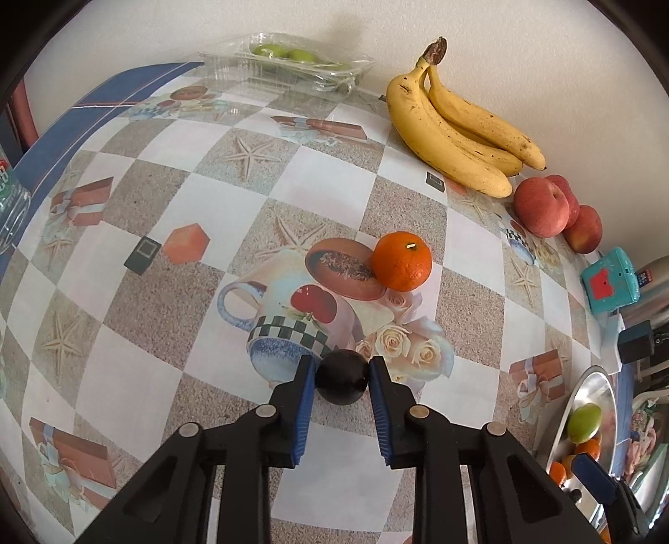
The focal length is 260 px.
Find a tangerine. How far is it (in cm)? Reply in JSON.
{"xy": [402, 261], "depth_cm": 13.5}
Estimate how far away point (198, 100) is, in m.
0.188
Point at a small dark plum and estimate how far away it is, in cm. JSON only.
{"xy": [341, 378], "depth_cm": 10.9}
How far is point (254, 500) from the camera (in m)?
0.042
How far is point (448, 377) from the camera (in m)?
0.145
